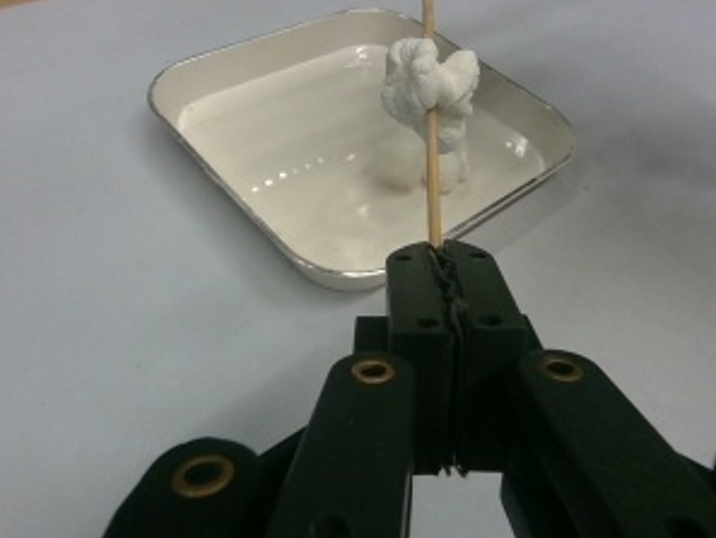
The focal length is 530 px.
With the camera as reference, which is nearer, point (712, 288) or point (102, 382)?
point (102, 382)

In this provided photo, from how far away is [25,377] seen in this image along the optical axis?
0.17 m

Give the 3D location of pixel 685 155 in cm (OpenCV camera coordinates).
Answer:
(16.9, -5.8, 25.9)

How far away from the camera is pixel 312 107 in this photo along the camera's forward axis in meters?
0.26

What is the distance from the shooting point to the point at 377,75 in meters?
0.28

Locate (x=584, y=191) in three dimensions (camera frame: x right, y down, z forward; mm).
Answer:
(105, -36, 237)

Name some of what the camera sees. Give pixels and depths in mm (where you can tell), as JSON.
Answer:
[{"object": "thin wooden skewer", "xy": [430, 177]}, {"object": "white square tray", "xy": [239, 138], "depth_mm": 241}]

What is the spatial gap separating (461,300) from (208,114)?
0.669 ft

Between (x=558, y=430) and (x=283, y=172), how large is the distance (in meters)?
0.19

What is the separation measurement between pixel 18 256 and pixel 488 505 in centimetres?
18.3

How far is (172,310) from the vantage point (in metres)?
0.18

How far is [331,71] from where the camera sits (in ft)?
0.92

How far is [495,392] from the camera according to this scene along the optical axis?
76 millimetres

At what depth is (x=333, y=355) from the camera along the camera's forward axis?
0.582 ft

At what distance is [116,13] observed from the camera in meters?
0.31

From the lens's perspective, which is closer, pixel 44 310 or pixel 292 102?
pixel 44 310

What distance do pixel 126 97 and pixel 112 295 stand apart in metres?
0.12

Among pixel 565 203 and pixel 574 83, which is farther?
pixel 574 83
